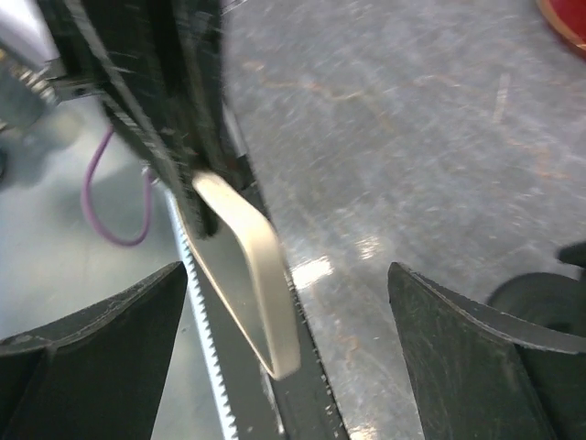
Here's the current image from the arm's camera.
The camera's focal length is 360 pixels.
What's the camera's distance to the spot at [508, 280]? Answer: Roughly 14.1in from the viewpoint.
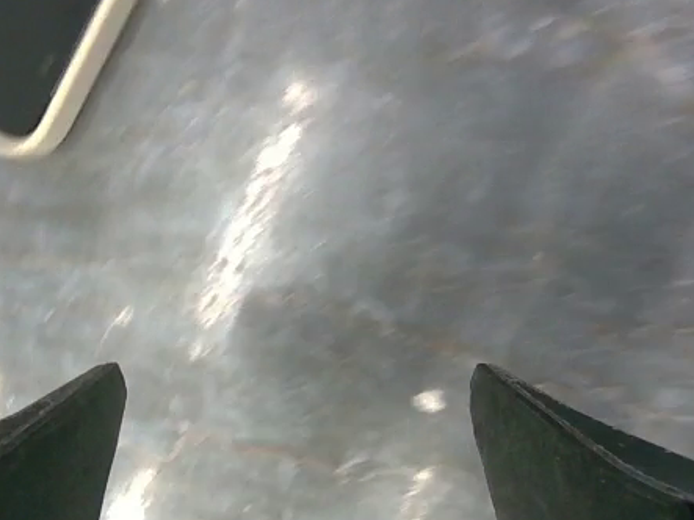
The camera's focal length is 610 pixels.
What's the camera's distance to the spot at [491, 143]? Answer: Roughly 6.3in from the viewpoint.
